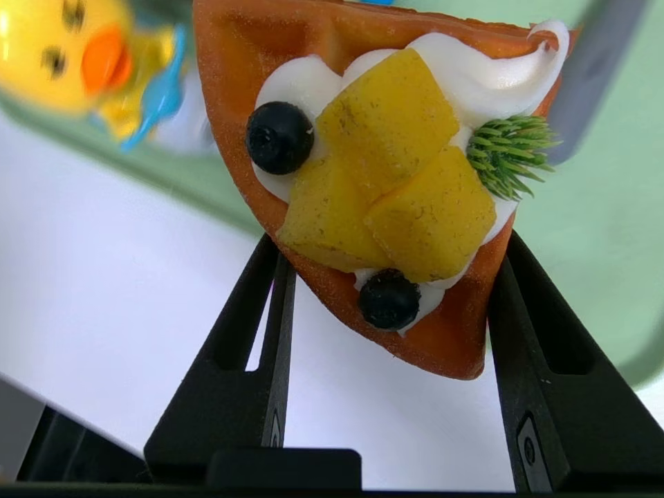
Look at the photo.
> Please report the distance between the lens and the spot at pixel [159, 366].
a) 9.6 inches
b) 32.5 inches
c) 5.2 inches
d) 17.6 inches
a
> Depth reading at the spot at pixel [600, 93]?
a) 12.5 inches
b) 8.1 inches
b
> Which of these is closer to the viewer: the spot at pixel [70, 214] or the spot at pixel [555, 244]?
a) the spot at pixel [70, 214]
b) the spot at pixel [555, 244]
b
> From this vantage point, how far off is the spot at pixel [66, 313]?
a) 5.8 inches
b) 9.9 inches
b
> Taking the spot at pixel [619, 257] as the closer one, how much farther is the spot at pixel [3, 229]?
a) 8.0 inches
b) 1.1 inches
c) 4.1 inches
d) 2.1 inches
d
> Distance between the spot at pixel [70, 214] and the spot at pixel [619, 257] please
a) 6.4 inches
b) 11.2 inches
b
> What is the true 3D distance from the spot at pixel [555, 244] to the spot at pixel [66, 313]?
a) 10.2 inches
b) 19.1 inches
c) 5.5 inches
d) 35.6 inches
a
